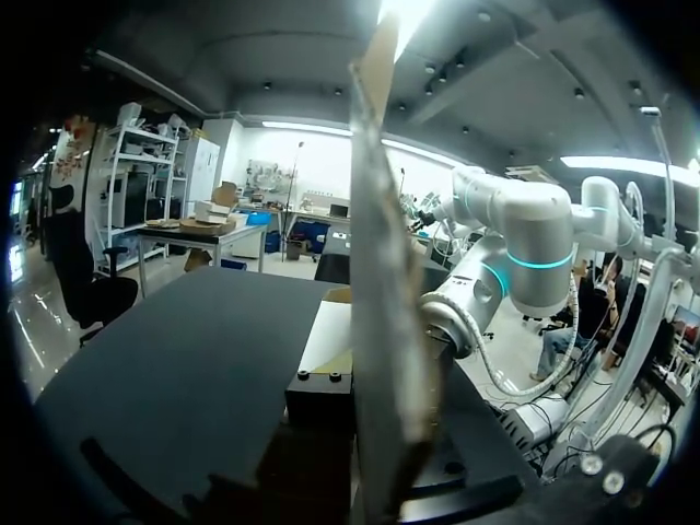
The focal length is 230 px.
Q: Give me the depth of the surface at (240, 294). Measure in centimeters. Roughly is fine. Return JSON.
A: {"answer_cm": 52}
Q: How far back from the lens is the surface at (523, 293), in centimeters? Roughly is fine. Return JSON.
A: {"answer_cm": 26}
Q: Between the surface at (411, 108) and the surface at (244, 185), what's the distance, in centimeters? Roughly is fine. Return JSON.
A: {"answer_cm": 372}
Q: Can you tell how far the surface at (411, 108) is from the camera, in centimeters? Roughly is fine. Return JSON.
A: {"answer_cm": 351}
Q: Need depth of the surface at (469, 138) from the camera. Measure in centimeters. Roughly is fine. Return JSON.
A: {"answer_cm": 410}
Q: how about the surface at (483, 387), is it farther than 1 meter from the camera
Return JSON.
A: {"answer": true}
